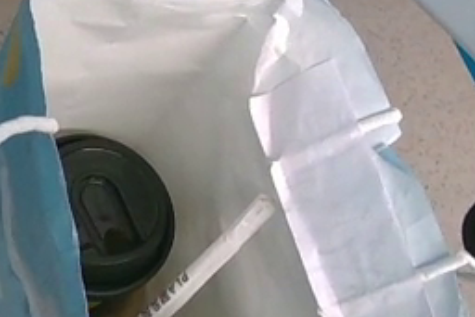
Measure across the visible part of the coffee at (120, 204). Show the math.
Actual size ≈ 7.9 cm
Edges: (108, 139), (137, 288)
Apparent size = √((137 - 108)² + (288 - 139)²) = 152 px
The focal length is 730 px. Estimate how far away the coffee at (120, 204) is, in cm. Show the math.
Distance = focal length · actual size / apparent size = 730 · 7.9 / 152 = 37.9 cm
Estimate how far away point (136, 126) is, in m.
0.405
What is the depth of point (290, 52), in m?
0.309
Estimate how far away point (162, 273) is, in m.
0.411
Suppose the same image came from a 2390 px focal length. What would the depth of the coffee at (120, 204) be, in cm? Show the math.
Distance = focal length · actual size / apparent size = 2390 · 7.9 / 152 = 124.2 cm
